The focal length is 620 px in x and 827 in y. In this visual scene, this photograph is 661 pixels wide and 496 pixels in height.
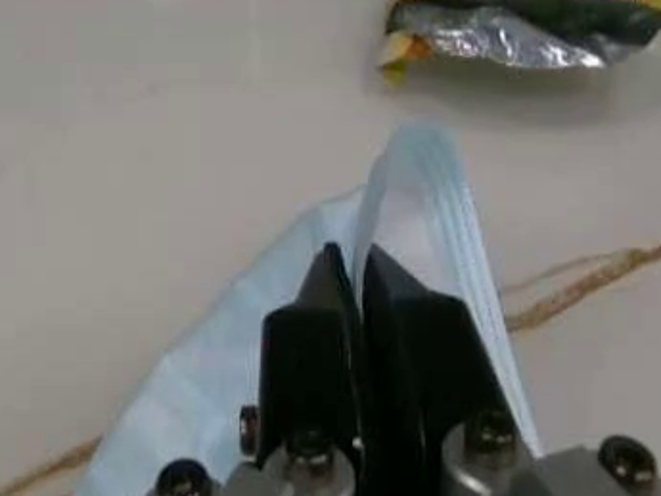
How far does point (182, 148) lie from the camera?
219mm

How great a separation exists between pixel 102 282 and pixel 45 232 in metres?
0.029

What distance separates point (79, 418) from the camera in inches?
6.25

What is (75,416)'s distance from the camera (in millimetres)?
159

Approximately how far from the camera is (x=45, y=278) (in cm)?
18.6

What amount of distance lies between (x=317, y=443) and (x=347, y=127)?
14.4 cm

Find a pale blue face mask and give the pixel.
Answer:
(435,230)

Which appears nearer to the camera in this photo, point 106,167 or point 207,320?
point 207,320

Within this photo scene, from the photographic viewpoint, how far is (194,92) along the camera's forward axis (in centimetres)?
23.7

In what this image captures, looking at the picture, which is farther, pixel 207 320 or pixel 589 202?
pixel 589 202

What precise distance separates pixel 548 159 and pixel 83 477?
0.161 meters

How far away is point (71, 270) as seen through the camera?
188 mm

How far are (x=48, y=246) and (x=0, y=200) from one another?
2.9cm

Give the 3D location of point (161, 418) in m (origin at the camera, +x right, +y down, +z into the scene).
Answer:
(-0.040, 0.030, 0.145)

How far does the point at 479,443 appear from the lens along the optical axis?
0.292 feet

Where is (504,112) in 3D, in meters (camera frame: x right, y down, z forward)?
(0.061, -0.036, 0.227)

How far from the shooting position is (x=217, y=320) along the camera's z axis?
16.0cm
